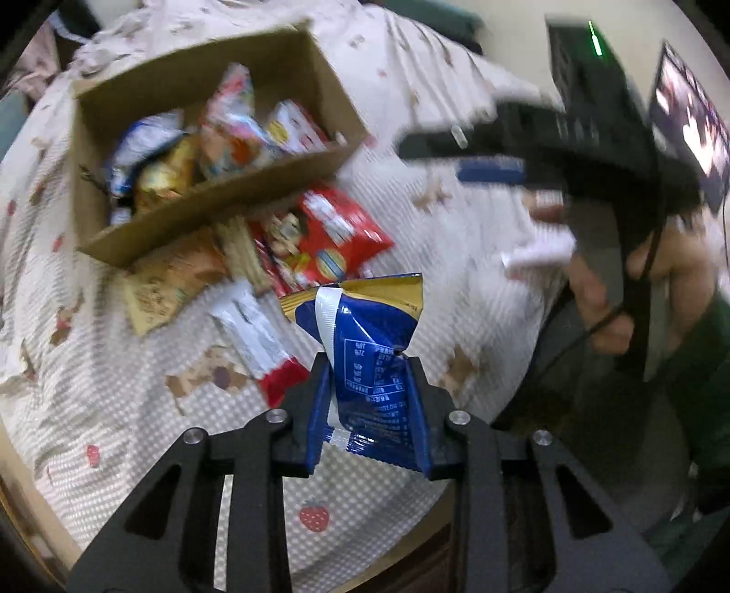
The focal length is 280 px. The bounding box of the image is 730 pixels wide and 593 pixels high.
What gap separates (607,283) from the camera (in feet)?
0.371

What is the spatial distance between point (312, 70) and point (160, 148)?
0.618 ft

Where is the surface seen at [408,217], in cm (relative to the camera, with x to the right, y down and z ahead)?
(4.6, -8.1, 29.5)

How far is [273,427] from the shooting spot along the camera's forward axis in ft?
0.228

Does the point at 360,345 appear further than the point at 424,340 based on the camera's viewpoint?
No

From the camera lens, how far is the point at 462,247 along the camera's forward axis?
29.8 centimetres

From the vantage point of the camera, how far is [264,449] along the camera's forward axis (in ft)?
0.200

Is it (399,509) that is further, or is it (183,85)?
(183,85)

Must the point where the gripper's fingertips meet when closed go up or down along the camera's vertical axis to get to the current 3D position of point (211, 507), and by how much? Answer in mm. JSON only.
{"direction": "down", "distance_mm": 20}

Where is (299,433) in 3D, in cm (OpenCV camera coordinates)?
(-1.9, 3.9, 7.0)

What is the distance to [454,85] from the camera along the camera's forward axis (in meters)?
0.436

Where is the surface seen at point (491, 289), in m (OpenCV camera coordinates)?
(0.130, -0.003, 0.272)

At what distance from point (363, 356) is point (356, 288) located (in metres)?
0.030

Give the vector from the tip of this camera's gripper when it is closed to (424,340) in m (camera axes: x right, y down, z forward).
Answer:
(0.052, 0.007, 0.115)

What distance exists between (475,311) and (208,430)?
25.8 cm

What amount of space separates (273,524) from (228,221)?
25.6cm

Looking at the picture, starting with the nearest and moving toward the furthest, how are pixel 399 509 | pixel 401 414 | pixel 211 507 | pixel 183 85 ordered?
1. pixel 211 507
2. pixel 401 414
3. pixel 399 509
4. pixel 183 85

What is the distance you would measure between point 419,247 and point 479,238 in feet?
0.277

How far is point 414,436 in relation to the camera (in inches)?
3.05

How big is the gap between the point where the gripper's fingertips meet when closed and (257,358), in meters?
0.109

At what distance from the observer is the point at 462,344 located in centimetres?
24.2

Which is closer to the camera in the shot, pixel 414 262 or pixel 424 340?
pixel 424 340

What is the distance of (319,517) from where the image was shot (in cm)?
15.8

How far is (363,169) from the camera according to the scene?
0.311m

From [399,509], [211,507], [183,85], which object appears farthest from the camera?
[183,85]

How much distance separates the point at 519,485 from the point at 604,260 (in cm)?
12.4

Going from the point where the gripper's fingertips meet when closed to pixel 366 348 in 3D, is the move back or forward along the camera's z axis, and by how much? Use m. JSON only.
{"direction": "back", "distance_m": 0.029}
